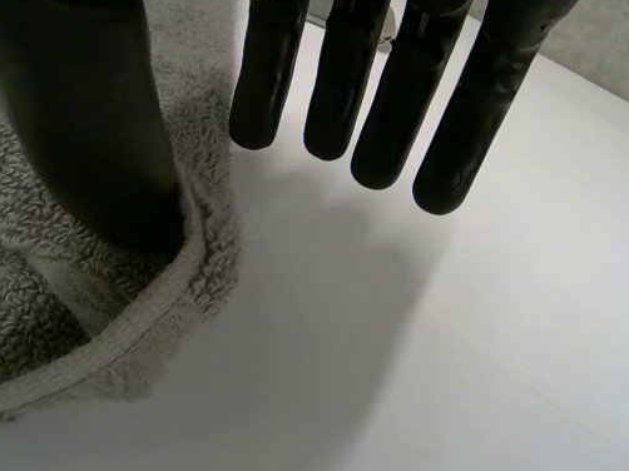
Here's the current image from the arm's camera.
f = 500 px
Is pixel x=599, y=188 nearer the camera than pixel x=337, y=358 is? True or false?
false
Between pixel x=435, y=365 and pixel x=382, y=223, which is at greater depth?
pixel x=382, y=223
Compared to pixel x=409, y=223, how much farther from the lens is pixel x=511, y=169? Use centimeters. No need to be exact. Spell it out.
six centimetres
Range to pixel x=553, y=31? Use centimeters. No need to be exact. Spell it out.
fifty-eight centimetres
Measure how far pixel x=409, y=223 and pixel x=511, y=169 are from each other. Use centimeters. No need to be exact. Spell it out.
eleven centimetres
